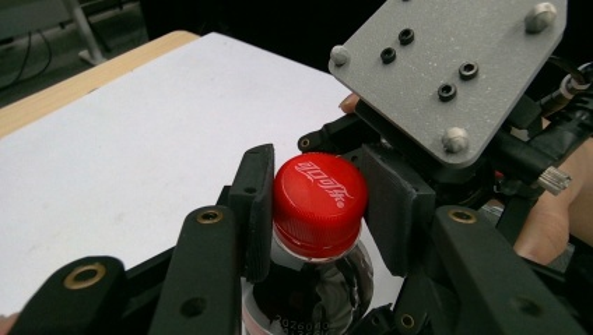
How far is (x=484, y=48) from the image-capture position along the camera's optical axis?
4.05 inches

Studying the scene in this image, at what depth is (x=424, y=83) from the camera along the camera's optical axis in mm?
109

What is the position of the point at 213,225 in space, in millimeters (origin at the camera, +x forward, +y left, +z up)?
(71, 20, -14)

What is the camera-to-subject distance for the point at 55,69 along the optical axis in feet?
4.935

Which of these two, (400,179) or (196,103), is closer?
(400,179)

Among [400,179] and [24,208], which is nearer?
[400,179]

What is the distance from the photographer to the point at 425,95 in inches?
4.25

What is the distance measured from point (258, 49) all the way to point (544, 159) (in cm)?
53.4

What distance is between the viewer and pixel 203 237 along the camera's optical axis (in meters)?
0.067

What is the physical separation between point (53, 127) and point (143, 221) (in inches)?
8.23

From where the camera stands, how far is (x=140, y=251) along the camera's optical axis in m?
0.296

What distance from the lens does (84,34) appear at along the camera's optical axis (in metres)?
1.436

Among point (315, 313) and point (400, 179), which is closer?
point (400, 179)

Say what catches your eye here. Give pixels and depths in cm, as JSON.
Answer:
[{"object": "cola bottle", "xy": [308, 293], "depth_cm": 10.8}, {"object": "red cap", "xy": [319, 190], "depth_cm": 9.7}]

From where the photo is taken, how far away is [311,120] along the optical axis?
44.6 cm

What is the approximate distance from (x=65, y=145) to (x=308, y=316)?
0.407 meters

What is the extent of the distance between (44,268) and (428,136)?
1.131 feet

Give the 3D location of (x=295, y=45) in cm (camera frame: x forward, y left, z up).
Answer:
(101.5, 0.3, 41.1)
